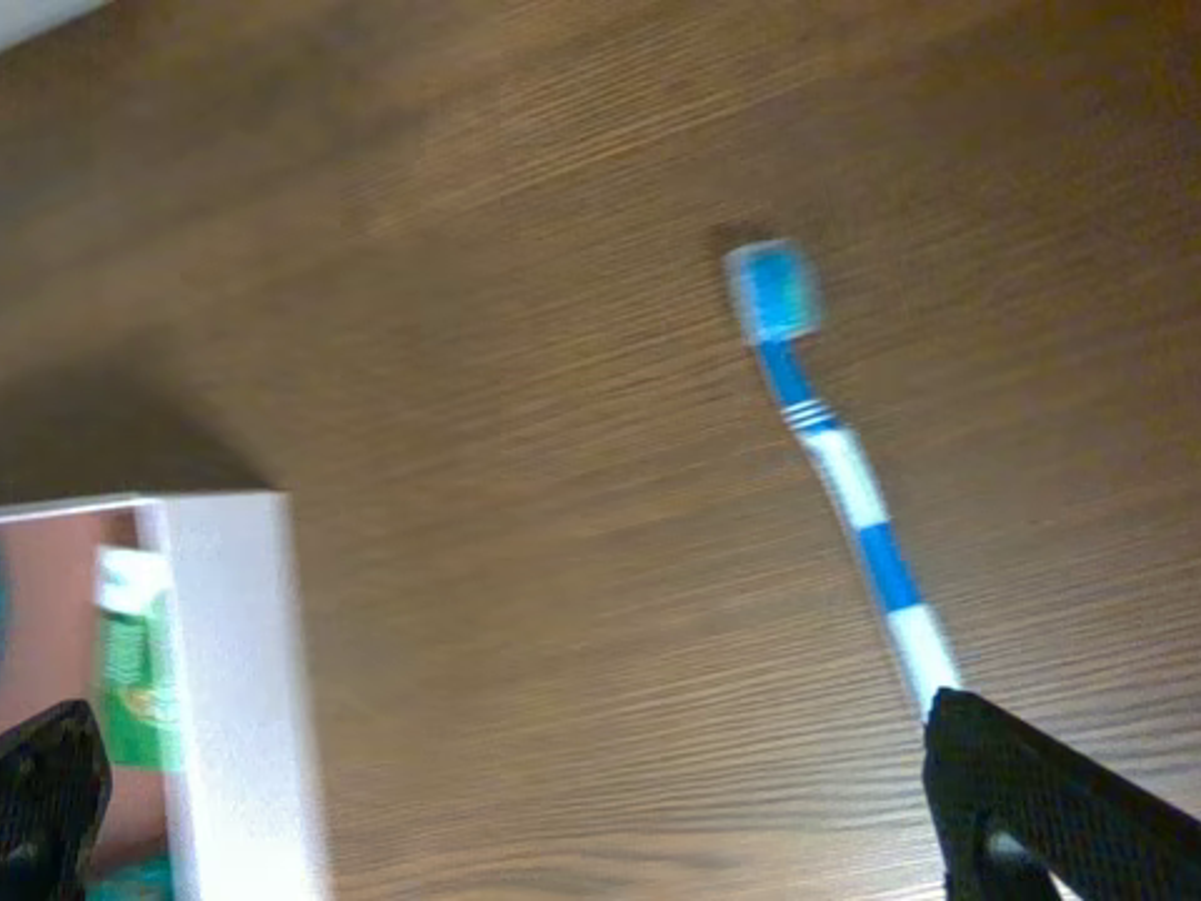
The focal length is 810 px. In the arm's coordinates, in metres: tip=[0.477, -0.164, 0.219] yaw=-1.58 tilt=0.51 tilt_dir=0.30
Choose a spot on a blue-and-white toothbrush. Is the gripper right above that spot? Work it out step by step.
Blue-and-white toothbrush: pixel (769, 271)
Where the gripper would land: (594, 567)
Error right in the image ≈ 0.065 m
Error up in the image ≈ 0.111 m
Image right, in the arm's axes = (cos(yaw), sin(yaw)) = (cos(-1.58), sin(-1.58)) = (-0.009, -1.000)
Image up, in the arm's axes = (-sin(yaw), cos(yaw)) = (1.000, -0.009)
Move = error right * image right + error up * image up = 0.065 * (-0.009, -1.000) + 0.111 * (1.000, -0.009) = (0.110, -0.066) m
New position = tip + move = (0.477, -0.164) + (0.110, -0.066) = (0.587, -0.230) m
Length of the move = sqrt(0.110^2 + (-0.066)^2) = 0.128 m
Lined up (within 0.02 m)? 0.128 >= 0.02, so no
